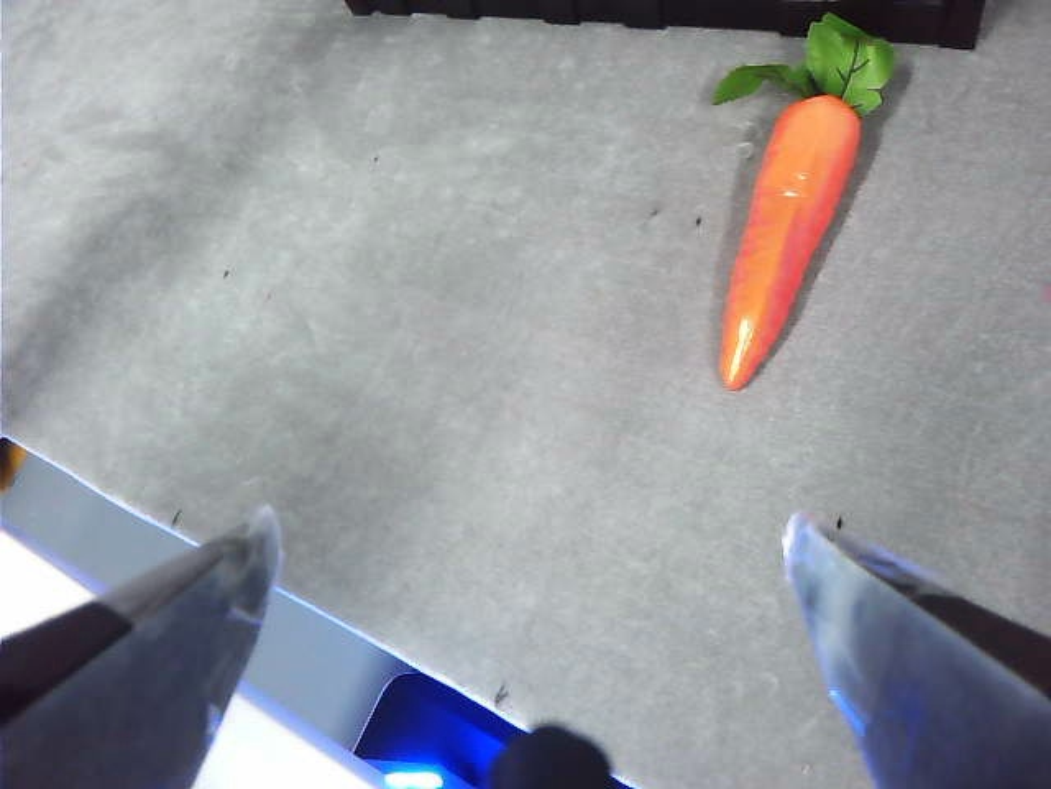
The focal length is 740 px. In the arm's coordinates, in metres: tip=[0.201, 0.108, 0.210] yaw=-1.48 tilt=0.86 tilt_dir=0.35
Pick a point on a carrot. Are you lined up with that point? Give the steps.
Carrot: pixel (789, 230)
Going straight down, the gripper lands at: (675, 660)
Gap right in the image ≈ 0.069 m
Gap up in the image ≈ 0.174 m
Image right, in the arm's axes = (cos(yaw), sin(yaw)) = (cos(-1.48), sin(-1.48)) = (0.091, -0.996)
Image up, in the arm's axes = (-sin(yaw), cos(yaw)) = (0.996, 0.091)
Move = gap right × image right + gap up × image up = 0.069 × (0.091, -0.996) + 0.174 × (0.996, 0.091) = (0.180, -0.053) m
New position = tip + move = (0.201, 0.108) + (0.180, -0.053) = (0.381, 0.055) m
Length of the move = √(0.180² + (-0.053)²) = 0.188 m
Lined up (within 0.02 m)? 0.188 ≥ 0.02, so no
